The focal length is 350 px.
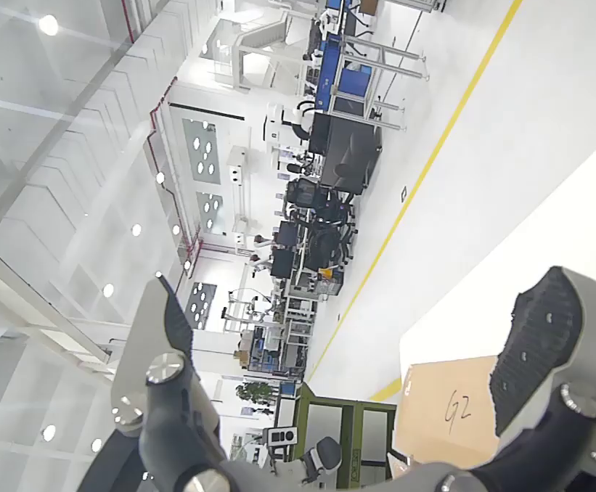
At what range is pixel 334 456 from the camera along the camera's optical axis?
22.95 inches

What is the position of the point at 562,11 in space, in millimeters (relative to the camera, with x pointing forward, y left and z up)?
(1423, -1230, 1125)

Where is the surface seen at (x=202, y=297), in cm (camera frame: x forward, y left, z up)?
(688.7, 179.8, -100.7)

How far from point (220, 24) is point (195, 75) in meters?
0.976

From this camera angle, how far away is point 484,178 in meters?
1.940

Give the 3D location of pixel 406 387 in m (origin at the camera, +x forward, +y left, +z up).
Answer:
(0.494, -0.161, -0.215)

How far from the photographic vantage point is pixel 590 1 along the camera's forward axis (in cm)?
124.3

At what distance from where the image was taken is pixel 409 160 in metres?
3.411

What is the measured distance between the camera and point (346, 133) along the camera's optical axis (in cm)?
462.0

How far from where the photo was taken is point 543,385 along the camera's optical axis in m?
0.066

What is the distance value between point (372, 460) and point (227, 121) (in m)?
5.906

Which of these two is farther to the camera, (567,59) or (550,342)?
(567,59)

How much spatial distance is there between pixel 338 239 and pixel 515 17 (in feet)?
12.850

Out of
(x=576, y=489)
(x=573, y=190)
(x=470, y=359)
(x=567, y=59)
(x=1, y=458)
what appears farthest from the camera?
(x=1, y=458)

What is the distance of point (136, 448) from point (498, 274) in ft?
2.071

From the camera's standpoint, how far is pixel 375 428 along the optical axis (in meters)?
2.091

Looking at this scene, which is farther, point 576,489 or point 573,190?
point 573,190

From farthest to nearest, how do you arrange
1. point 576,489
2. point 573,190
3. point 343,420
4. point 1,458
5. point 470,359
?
point 1,458
point 343,420
point 573,190
point 470,359
point 576,489

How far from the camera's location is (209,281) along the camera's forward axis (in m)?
6.898

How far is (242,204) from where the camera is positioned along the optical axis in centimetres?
677.6

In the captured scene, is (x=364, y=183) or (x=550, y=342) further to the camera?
(x=364, y=183)

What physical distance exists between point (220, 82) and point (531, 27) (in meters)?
5.665

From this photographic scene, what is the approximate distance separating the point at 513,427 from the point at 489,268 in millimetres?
617
